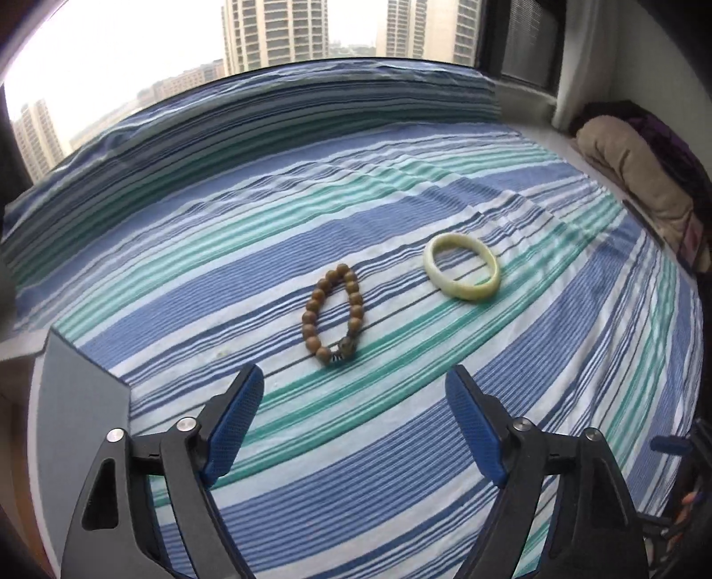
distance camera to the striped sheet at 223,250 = 26.0 cm
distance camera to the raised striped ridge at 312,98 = 37.1 cm
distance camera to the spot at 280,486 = 14.0 cm
